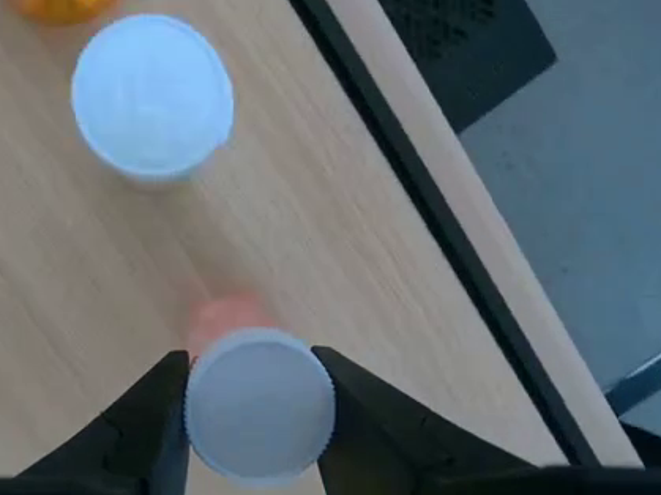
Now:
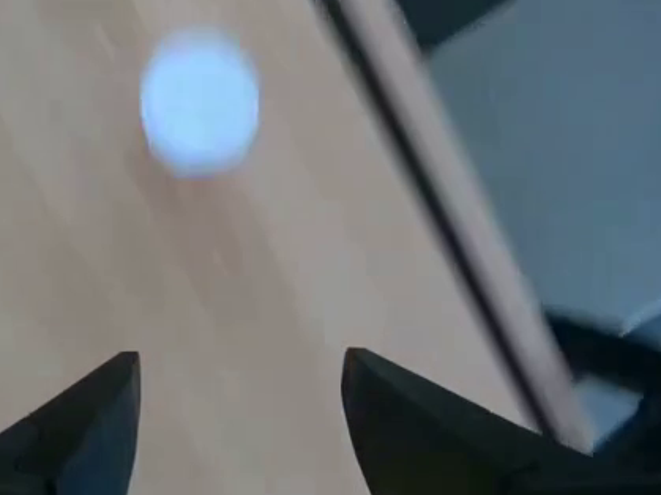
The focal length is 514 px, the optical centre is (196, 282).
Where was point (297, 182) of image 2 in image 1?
hidden
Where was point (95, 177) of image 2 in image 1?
hidden
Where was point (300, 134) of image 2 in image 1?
[396, 353]
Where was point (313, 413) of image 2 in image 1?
out of view
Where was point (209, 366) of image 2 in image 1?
out of view
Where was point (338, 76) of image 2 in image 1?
[435, 288]
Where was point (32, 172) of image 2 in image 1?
hidden
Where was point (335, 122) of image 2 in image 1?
[433, 336]
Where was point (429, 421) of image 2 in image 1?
on the gripper
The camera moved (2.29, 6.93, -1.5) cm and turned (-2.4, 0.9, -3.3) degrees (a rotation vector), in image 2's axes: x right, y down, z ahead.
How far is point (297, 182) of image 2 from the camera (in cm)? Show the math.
Same point in image 1: hidden, so can't triangulate
Estimated depth ≈ 17.7 cm
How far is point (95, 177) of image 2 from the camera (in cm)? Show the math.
Same point in image 1: hidden, so can't triangulate
Estimated depth ≈ 17.1 cm
